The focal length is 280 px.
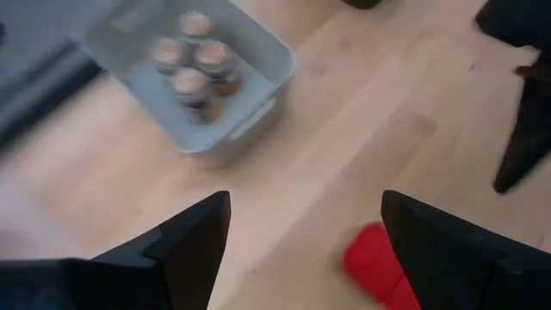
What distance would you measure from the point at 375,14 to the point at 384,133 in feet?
0.550

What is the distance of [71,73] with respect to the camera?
0.333 metres

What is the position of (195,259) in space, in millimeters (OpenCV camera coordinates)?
(-22, 27, 75)

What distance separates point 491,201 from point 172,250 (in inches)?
12.99

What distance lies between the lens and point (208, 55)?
280 millimetres

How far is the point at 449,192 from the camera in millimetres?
289

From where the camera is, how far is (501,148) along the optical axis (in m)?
0.300

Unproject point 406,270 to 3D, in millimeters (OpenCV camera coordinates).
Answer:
(42, 36, 89)

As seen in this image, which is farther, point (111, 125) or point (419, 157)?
point (111, 125)

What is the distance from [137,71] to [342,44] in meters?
0.259

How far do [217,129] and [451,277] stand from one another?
0.282m

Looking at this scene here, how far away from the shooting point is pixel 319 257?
276 mm

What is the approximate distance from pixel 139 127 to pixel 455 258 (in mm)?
337

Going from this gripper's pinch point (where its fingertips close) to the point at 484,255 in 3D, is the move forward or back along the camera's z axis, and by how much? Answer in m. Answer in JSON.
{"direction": "back", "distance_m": 0.050}

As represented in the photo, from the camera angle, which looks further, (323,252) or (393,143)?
(393,143)

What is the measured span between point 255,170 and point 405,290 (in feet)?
0.586

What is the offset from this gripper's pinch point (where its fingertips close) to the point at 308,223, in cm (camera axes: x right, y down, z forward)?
(2.1, 4.8, 17.7)

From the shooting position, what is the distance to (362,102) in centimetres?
32.4

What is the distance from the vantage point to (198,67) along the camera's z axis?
295mm

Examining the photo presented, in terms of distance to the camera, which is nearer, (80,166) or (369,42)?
(80,166)

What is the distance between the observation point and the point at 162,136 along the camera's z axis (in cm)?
32.2

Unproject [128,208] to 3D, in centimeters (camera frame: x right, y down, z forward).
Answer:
(-16.1, 5.5, 29.8)

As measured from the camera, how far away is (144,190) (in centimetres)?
30.4

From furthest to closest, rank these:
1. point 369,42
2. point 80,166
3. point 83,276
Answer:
point 369,42 → point 80,166 → point 83,276

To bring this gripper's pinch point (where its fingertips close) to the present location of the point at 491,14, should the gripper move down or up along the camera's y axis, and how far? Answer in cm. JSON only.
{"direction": "up", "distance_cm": 9.7}

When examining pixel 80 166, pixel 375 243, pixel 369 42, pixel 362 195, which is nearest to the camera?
pixel 375 243

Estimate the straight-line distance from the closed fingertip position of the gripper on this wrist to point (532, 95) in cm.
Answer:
16.7
